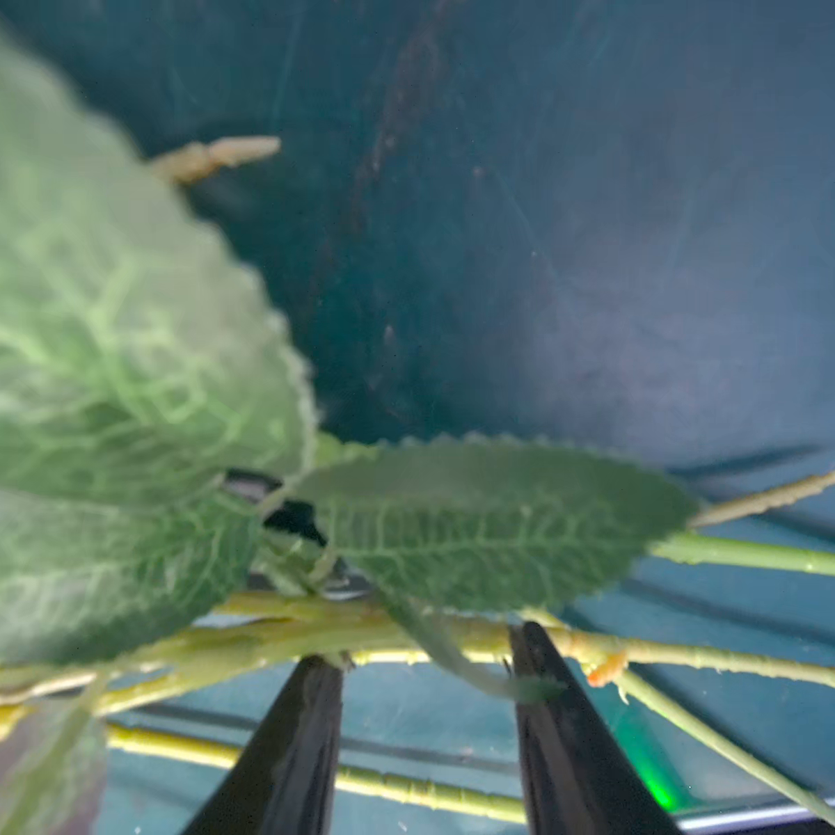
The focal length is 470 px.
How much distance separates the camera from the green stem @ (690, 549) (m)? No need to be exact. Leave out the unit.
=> 0.11
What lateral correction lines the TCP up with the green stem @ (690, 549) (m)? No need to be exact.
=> 0.07 to the right
